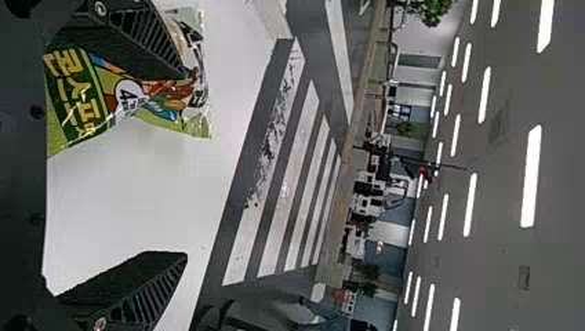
Please report the distance between the lens and the spot at (345, 271). I need it in meters. Roughly is fine. Use a full sentence.
Answer: The spot at (345, 271) has a depth from the camera of 8.0 metres.
In terms of distance from the camera, by what margin does the spot at (266, 200) exceed the spot at (229, 219) in meters? Roughly is fine. Use a full sentence.
Answer: How much farther the spot at (266, 200) is than the spot at (229, 219) from the camera: 0.6 metres.
Is the spot at (570, 273) farther from the camera than the spot at (324, 162), or is it the other way around? Use a full sentence.
Answer: When the spot at (570, 273) and the spot at (324, 162) are compared by camera distance, the farther is the spot at (324, 162).
Farther one, the spot at (533, 105) or the spot at (257, 65)? Use a full sentence.
Answer: When the spot at (533, 105) and the spot at (257, 65) are compared by camera distance, the farther is the spot at (533, 105).
